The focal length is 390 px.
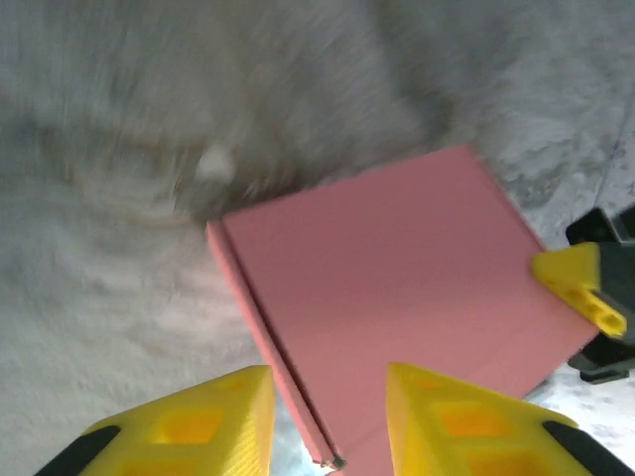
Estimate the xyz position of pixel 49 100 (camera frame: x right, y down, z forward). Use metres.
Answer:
(-0.115, -0.058, 0.162)

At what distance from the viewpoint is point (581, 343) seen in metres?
0.242

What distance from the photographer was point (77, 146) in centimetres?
17.3

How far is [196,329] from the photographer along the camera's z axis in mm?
237

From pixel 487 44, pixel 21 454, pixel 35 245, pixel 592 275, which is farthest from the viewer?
pixel 487 44

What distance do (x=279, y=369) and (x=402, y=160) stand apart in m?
0.188

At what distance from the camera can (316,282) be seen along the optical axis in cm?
20.4

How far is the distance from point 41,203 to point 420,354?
0.196 meters

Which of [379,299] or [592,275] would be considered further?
[592,275]

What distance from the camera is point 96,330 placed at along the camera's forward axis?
0.202m

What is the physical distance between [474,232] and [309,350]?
0.140m

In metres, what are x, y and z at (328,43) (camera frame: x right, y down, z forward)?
(0.004, -0.118, 0.233)

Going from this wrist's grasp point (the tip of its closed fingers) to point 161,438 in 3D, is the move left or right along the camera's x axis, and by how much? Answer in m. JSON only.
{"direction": "left", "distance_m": 0.029}

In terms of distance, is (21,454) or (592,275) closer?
(21,454)

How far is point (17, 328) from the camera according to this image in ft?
0.590

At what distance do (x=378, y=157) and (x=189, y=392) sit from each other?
0.237 m

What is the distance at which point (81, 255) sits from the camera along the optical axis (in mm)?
187

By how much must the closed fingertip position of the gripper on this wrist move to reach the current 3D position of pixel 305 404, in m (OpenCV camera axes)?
(-0.009, 0.041, 0.086)

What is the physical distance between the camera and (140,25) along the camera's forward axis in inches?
6.83

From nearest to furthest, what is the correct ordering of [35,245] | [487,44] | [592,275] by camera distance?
[35,245], [592,275], [487,44]

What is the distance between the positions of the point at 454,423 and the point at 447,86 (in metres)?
0.291

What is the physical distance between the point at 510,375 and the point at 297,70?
213mm

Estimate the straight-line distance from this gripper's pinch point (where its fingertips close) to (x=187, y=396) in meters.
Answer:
0.034

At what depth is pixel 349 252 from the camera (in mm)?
218

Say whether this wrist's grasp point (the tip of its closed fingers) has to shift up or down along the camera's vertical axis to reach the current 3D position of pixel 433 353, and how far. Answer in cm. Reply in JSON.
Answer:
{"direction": "down", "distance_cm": 2.7}

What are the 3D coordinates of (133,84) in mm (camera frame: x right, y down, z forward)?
(-88, -71, 179)
